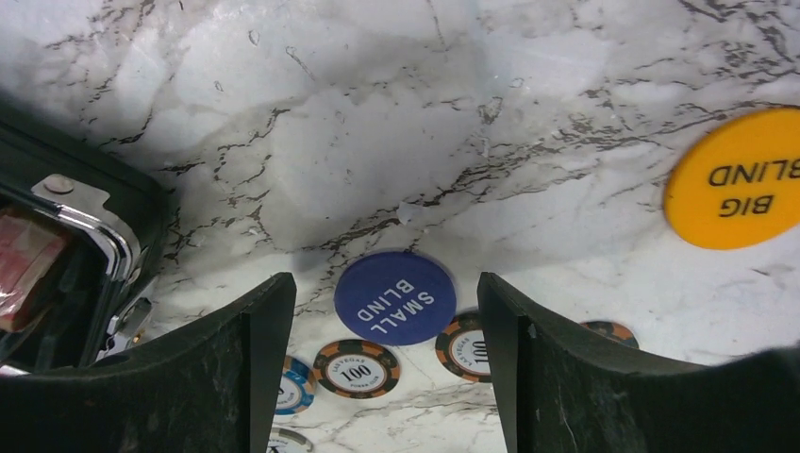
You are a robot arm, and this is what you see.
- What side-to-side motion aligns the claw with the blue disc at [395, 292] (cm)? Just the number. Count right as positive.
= +0.3
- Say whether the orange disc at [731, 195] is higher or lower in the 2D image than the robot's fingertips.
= Higher.
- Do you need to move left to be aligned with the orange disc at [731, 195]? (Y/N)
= N.
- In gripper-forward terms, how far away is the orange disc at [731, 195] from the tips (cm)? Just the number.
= 0.9
